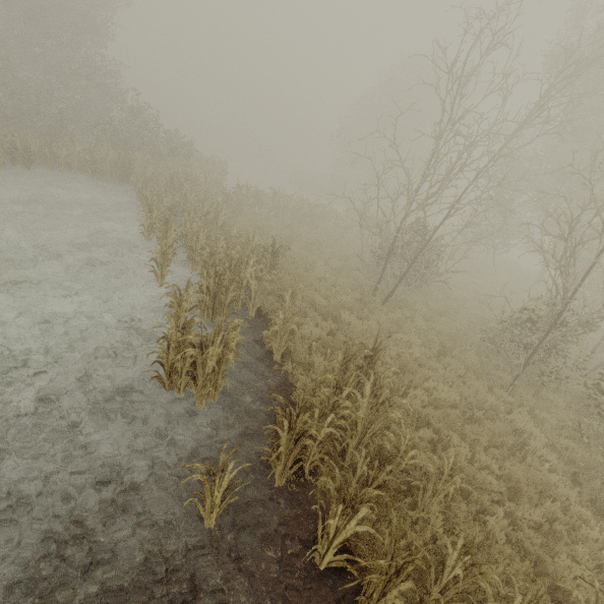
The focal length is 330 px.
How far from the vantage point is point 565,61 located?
409 inches

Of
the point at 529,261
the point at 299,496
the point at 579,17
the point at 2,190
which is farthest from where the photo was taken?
the point at 529,261

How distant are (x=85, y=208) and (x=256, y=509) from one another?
1534 cm

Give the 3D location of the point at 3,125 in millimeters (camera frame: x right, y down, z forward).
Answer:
(-21042, -12473, 22875)

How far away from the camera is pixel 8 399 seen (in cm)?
546

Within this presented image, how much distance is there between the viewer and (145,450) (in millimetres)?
5210

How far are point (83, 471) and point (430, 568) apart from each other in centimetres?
496

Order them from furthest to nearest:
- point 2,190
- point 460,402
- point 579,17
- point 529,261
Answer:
point 529,261 > point 579,17 > point 2,190 > point 460,402

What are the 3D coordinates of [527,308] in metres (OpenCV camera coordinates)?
(6.88, 0.19, 9.95)

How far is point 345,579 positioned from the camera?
4283 mm

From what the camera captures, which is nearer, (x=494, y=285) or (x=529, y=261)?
(x=494, y=285)

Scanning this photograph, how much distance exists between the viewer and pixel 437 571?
4.33 m

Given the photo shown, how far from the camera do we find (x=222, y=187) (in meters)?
23.0

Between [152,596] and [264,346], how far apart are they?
540 cm

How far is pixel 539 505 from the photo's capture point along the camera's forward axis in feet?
20.3

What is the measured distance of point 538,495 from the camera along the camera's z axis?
6076 millimetres

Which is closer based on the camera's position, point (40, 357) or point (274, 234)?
point (40, 357)

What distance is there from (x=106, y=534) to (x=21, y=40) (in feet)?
95.2

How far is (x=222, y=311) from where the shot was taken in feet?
28.6

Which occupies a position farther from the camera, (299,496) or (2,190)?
(2,190)

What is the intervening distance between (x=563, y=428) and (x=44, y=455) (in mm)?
11195

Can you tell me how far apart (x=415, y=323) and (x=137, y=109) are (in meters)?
25.6
